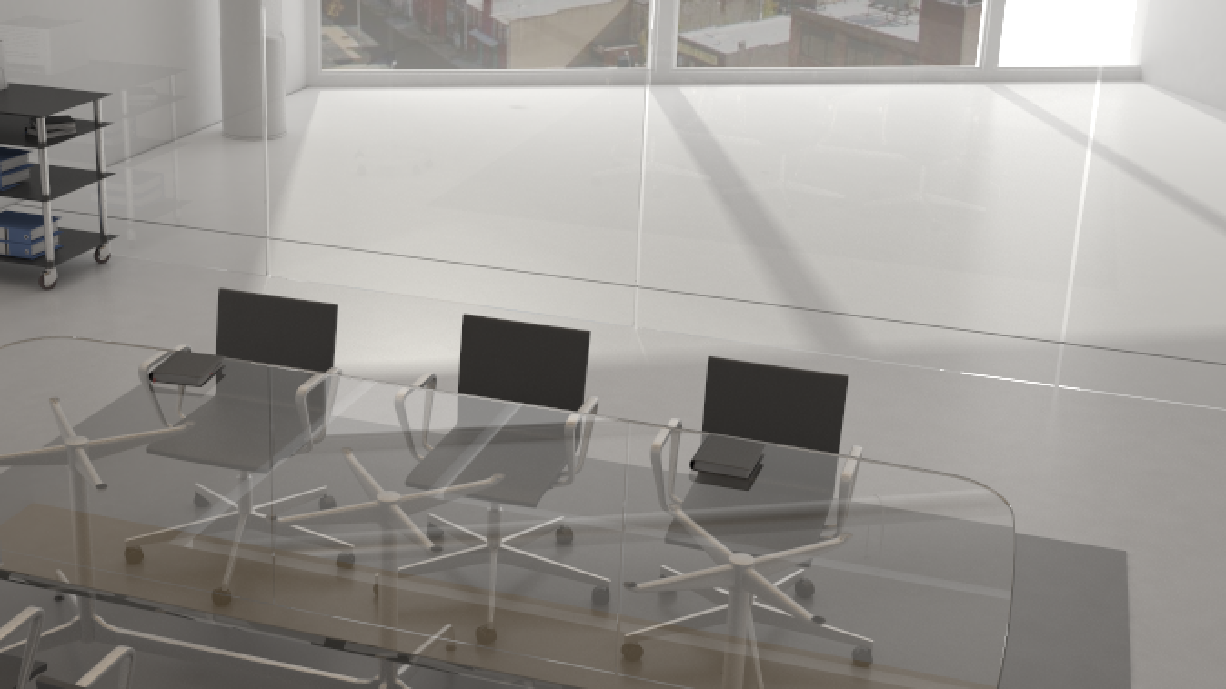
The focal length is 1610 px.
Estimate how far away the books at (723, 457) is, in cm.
431.2
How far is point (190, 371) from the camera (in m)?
4.757
